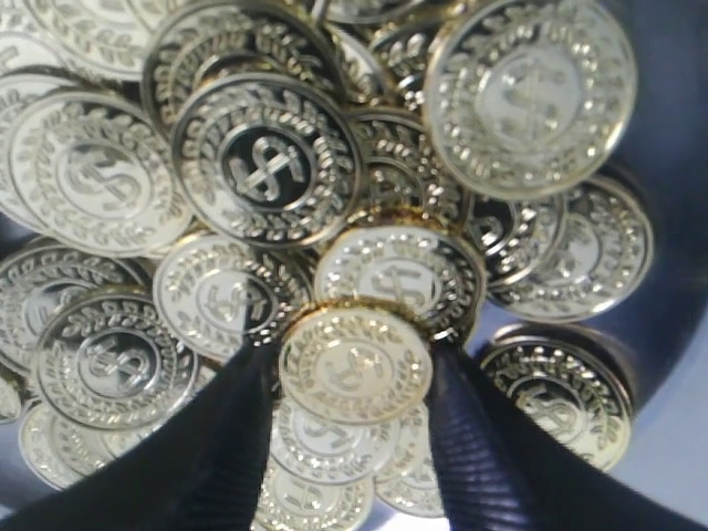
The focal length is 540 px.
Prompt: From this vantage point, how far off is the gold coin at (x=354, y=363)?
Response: roughly 0.115 m

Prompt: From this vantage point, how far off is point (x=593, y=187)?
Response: roughly 0.100 m

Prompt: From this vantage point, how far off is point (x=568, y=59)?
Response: roughly 0.087 m

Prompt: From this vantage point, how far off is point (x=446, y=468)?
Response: roughly 0.104 m

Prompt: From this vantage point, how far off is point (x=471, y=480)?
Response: roughly 0.088 m

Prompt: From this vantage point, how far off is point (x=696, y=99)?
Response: roughly 0.094 m

